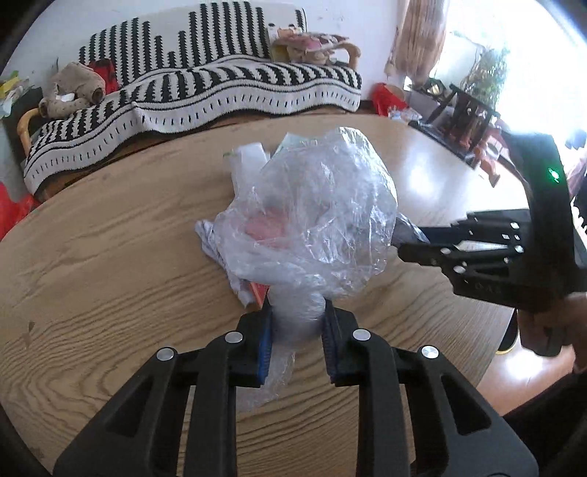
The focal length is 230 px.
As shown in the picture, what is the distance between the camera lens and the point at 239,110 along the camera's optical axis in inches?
30.39

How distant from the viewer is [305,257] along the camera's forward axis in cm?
9.9

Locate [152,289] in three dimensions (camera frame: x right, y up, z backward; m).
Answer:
(-0.132, -0.047, -0.175)

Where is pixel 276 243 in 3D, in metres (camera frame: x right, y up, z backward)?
(-0.008, -0.002, -0.098)

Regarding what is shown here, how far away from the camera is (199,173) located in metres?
0.29

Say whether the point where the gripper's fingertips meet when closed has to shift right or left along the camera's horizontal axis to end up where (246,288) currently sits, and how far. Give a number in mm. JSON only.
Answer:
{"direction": "left", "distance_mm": 39}

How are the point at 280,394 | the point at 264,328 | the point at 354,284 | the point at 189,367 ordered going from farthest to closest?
the point at 280,394
the point at 354,284
the point at 264,328
the point at 189,367

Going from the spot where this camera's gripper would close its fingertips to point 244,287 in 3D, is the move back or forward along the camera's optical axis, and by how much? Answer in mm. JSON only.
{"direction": "forward", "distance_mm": 46}

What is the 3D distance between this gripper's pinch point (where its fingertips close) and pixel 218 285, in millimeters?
88

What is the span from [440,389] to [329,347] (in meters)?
0.04

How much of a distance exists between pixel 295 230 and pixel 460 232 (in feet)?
0.52

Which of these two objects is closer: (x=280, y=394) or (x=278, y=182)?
(x=278, y=182)

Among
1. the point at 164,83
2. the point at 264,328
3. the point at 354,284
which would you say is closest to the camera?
the point at 264,328

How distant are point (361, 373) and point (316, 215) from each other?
0.225ft

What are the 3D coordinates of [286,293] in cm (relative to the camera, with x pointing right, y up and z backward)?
(-0.4, -2.4, -9.7)

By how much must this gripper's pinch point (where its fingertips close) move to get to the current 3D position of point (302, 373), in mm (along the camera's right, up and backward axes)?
(6, -66, -16)

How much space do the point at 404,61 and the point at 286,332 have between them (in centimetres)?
264.1

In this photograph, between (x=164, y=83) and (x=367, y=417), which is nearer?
(x=367, y=417)

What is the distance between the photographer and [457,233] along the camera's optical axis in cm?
16.2

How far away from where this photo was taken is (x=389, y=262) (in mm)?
220

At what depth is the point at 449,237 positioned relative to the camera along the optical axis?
0.553 feet

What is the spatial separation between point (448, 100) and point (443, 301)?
162.7cm

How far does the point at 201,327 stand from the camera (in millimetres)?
161

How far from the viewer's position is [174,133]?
0.69 meters

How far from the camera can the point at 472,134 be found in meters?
1.04

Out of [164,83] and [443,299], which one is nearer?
[443,299]

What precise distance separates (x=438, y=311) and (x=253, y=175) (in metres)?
0.24
